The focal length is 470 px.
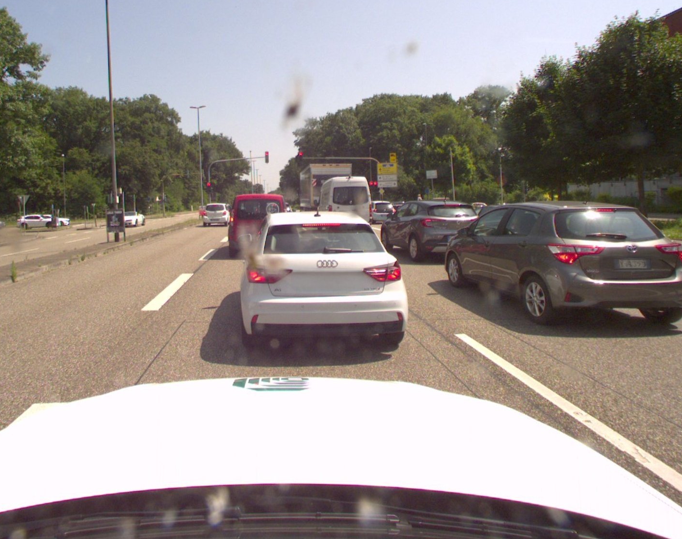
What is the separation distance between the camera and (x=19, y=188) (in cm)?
6710

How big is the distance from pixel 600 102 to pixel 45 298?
65.9 feet

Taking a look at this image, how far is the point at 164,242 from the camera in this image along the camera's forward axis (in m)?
17.9

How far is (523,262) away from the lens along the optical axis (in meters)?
6.48

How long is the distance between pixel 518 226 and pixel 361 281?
143 inches

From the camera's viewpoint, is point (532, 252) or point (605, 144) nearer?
point (532, 252)

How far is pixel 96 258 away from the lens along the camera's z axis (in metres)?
12.4

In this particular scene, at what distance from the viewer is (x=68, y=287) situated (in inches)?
321

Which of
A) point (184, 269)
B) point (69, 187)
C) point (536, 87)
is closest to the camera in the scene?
point (184, 269)

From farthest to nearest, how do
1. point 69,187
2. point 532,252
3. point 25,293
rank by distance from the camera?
point 69,187, point 25,293, point 532,252

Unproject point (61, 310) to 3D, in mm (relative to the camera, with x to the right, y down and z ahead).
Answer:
(-4058, 619, 6338)

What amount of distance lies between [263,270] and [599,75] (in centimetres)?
1930

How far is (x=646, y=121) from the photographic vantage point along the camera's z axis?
1931cm

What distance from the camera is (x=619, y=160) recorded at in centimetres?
1998

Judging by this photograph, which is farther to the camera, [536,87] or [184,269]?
[536,87]

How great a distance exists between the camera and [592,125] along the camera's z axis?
19.3 meters

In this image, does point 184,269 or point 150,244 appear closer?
point 184,269

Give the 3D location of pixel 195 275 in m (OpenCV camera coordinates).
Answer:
(-3.09, 0.14, 9.48)

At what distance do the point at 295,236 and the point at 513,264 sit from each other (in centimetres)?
314

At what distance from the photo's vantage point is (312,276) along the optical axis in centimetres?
462

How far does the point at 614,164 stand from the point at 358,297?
62.7 feet

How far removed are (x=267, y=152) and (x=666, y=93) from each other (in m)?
33.7

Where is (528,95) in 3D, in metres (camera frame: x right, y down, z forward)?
(9.30, -8.84, 24.63)
